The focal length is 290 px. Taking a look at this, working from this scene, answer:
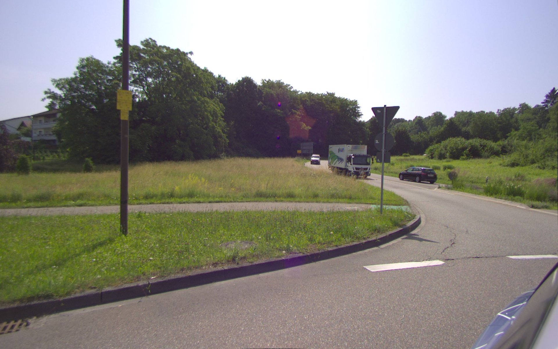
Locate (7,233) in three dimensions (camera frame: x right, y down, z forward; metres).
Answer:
(-5.55, 1.24, 5.98)

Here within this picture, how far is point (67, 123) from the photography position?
135 feet

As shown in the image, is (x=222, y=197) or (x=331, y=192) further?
(x=331, y=192)

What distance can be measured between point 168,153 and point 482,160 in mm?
50031

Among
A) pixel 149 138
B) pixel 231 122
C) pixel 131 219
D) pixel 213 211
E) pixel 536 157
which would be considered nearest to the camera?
pixel 131 219

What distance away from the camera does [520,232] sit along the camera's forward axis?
7450 millimetres

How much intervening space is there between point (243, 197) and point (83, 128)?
132ft

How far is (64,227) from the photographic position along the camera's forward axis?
6.38 m

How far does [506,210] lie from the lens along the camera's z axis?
11336mm

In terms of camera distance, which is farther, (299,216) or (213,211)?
(213,211)

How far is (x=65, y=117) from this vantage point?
132 ft

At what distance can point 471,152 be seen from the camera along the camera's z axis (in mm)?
54148

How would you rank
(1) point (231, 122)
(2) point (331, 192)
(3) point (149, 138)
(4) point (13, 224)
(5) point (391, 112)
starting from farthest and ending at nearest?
(1) point (231, 122), (3) point (149, 138), (2) point (331, 192), (5) point (391, 112), (4) point (13, 224)

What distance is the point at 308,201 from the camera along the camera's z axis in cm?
1320

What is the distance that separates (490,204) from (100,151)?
47083 mm

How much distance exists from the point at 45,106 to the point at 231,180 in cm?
3873

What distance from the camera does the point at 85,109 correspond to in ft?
157

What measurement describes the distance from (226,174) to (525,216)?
1750 cm

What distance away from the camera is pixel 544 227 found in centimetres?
813

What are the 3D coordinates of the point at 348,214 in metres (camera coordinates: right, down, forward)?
(2.30, 1.31, 9.11)

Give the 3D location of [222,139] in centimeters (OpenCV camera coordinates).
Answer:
(-1155, -669, 6336)

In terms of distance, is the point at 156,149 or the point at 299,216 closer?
the point at 299,216

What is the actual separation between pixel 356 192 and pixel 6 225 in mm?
12627
